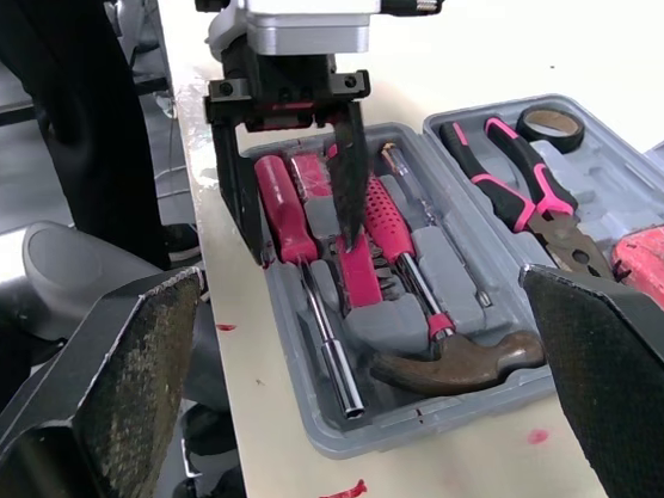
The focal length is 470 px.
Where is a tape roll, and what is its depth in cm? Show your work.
Pixel: (540, 122)
Edges: (521, 115), (583, 139)
Size in the image = sqrt((583 - 521)^2 + (139 - 115)^2) = 66 px
True size: about 4.2 cm
Depth = focal length * true size / size in the image = 470 * 4.2 / 66 = 29.9 cm
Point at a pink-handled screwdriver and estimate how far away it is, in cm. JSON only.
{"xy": [283, 208], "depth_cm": 26.1}
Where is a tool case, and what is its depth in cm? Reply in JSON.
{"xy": [628, 190], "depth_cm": 26.9}
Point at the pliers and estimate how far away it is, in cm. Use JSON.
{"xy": [546, 214], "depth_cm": 25.8}
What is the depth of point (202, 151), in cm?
33.5
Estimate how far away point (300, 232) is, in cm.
25.0
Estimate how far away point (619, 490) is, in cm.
7.0
